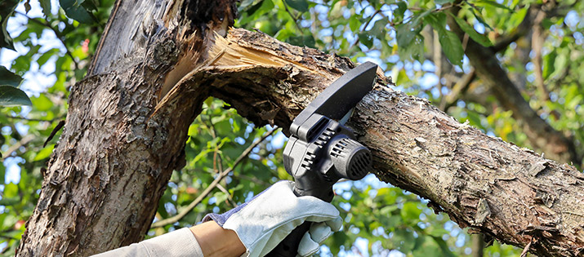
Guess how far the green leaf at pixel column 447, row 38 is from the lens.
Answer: around 98.3 cm
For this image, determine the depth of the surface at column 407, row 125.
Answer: around 71.8 cm
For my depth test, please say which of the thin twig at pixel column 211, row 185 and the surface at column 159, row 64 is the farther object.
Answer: the thin twig at pixel column 211, row 185
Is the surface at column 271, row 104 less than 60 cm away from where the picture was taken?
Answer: no
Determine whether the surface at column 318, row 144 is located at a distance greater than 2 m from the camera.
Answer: no
